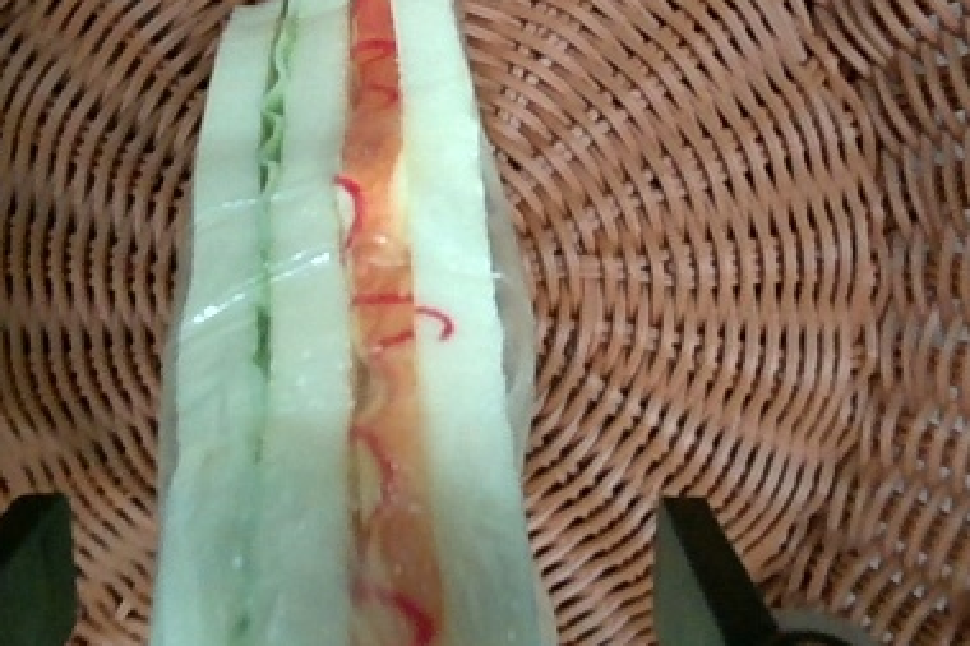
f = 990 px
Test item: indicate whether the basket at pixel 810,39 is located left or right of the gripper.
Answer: From what I can see, right.
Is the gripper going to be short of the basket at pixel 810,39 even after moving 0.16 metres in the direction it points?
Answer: no
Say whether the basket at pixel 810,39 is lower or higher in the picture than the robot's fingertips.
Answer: The basket at pixel 810,39 is higher in the picture.
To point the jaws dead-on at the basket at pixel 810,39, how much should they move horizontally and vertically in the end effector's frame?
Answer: Move 0.093 metres to the right and 0.076 metres up.
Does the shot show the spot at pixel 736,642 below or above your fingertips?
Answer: In the shot, the spot at pixel 736,642 is below the fingertips.
